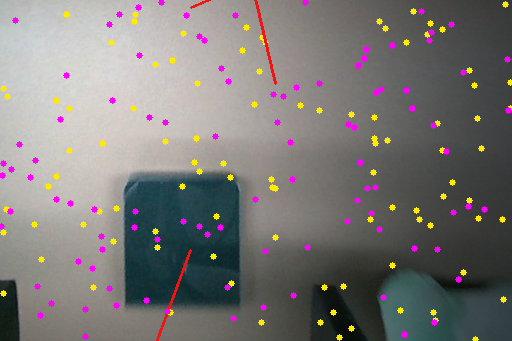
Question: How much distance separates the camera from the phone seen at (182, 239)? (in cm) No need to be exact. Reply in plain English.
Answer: That's 32 cm.

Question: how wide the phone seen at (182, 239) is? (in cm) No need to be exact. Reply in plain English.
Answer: 8 cm or so.

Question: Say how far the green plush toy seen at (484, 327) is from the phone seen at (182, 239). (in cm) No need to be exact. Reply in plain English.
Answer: The distance is about 17 cm.

